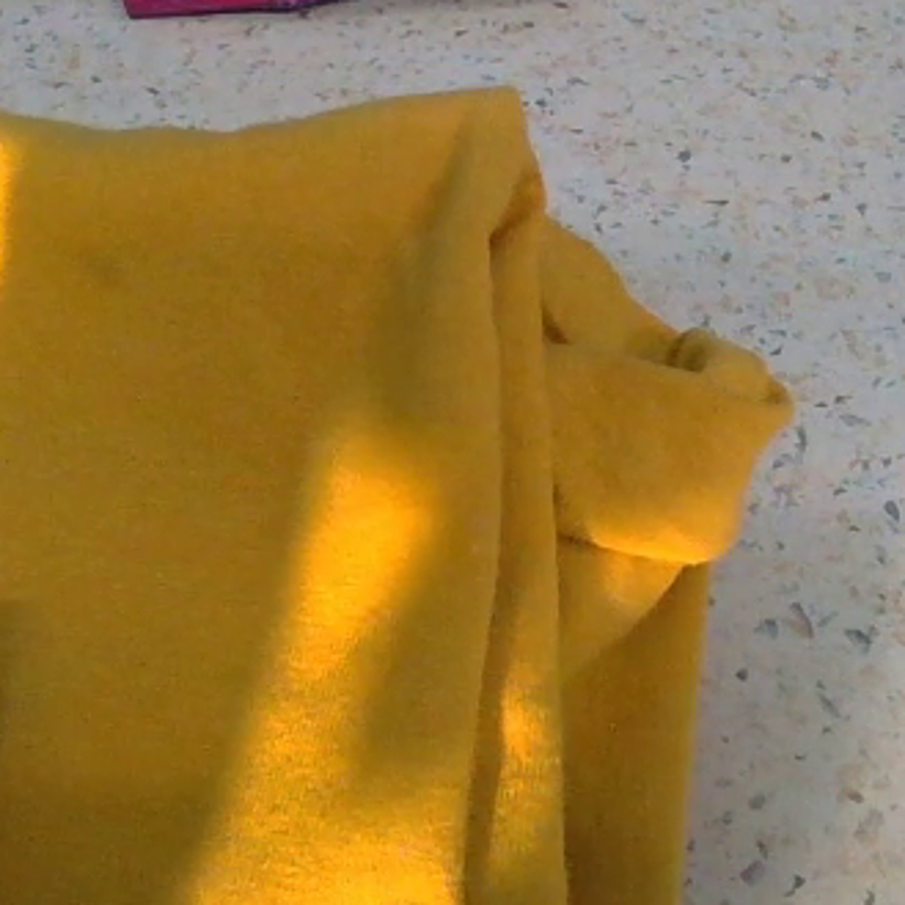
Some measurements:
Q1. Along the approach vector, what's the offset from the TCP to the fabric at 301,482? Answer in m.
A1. 0.017 m.

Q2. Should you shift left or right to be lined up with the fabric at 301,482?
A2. Going by the photo, left.

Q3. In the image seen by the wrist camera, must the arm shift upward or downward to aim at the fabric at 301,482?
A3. Up, toward the fabric at 301,482.

